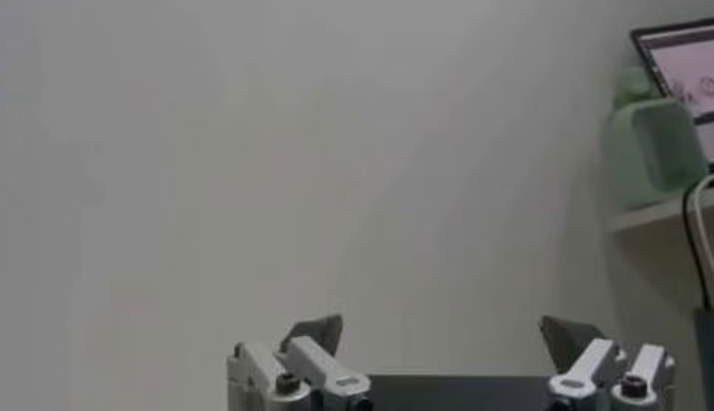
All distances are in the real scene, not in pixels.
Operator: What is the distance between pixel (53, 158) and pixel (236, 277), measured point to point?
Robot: 0.237 metres
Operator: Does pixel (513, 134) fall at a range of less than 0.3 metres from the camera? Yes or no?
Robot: no
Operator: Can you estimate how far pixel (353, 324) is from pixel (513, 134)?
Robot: 0.325 metres
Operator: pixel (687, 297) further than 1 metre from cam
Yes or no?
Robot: no
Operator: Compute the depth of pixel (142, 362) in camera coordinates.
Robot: 0.576 metres
